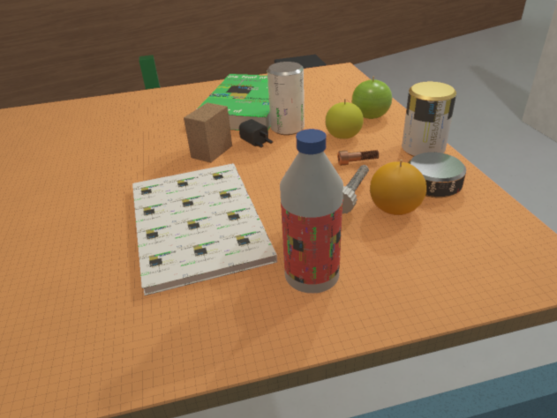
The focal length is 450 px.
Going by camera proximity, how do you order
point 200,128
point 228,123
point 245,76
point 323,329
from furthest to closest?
1. point 245,76
2. point 228,123
3. point 200,128
4. point 323,329

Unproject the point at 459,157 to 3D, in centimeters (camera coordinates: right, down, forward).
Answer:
(30.7, -8.8, 75.7)

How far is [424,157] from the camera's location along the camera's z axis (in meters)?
0.694

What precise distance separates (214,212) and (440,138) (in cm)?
38.8

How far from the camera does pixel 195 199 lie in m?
0.669

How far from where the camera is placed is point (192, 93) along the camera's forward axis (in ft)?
3.449

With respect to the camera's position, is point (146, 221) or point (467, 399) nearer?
point (467, 399)

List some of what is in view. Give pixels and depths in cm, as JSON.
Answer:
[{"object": "book", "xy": [197, 228], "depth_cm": 61.2}, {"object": "can", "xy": [440, 173], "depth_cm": 65.5}, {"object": "bolt", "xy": [351, 188], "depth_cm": 65.4}, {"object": "box", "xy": [208, 131], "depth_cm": 75.3}]

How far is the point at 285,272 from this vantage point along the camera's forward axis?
53.7cm

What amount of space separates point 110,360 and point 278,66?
57.0 cm

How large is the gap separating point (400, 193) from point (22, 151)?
0.711 m

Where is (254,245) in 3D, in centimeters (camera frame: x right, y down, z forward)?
(-3.1, 4.8, 57.8)

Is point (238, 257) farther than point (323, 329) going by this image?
Yes

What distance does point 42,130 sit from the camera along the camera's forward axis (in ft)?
3.035

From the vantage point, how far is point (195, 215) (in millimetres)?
637

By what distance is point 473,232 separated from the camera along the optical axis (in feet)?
1.962

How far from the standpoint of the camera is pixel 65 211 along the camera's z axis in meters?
0.685

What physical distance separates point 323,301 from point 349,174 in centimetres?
28.0
